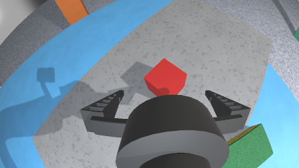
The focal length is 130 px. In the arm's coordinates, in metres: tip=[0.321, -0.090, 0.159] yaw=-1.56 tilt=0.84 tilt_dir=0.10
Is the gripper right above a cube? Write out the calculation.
Cube: pixel (165, 79)
Spot straight below the gripper: (167, 110)
Offset right in the picture: about -0.001 m
Offset up in the picture: about 0.042 m
Picture right, in the arm's axes = (cos(yaw), sin(yaw)) = (cos(-1.56), sin(-1.56)) = (0.011, -1.000)
Picture up, in the arm's axes = (-sin(yaw), cos(yaw)) = (1.000, 0.011)
Move = offset right * picture right + offset up * picture up = -0.001 * (0.011, -1.000) + 0.042 * (1.000, 0.011) = (0.042, 0.001) m
New position = tip + move = (0.321, -0.090) + (0.042, 0.001) = (0.363, -0.089) m
Length of the move = sqrt(0.042^2 + 0.001^2) = 0.042 m
Lined up (within 0.02 m)? 0.042 >= 0.02, so no
